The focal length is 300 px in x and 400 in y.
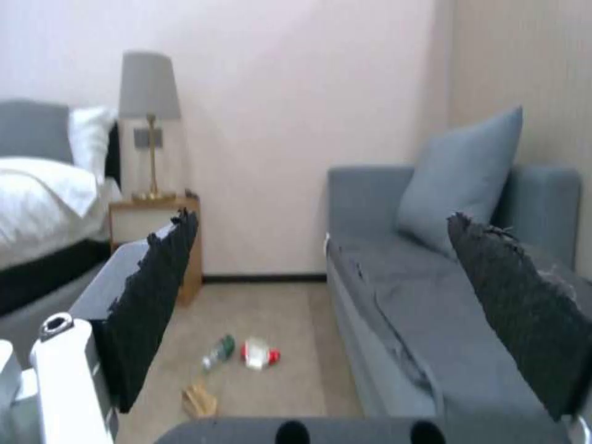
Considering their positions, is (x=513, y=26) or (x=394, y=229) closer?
(x=513, y=26)

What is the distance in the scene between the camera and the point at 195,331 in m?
1.42

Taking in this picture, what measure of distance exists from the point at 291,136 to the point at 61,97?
144.6 centimetres

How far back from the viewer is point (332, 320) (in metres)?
1.53

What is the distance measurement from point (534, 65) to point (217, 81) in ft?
5.36

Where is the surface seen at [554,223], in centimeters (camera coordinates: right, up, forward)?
(91.2, -0.2, 105.4)

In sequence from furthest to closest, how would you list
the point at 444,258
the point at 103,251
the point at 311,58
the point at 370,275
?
1. the point at 311,58
2. the point at 103,251
3. the point at 444,258
4. the point at 370,275

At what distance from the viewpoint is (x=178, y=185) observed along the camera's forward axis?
6.336ft

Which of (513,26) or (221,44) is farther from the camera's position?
(221,44)

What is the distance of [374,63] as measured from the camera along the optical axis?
73.99 inches

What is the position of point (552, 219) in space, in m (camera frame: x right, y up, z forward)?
(0.905, 0.008, 1.054)

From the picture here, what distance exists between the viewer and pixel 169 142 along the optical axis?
1.91 meters

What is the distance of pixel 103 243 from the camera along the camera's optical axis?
1.60 m

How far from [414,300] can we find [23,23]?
242.5 cm

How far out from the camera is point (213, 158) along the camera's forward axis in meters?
1.92

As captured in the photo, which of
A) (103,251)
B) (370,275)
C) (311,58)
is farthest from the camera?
(311,58)

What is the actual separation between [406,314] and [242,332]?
0.89 meters

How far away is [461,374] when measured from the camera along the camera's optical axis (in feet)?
1.74

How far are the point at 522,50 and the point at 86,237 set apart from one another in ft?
6.90

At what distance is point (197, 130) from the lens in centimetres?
190.3

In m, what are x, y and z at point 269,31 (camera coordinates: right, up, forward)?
(-0.172, 0.889, 1.844)

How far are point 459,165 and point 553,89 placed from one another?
0.40 m
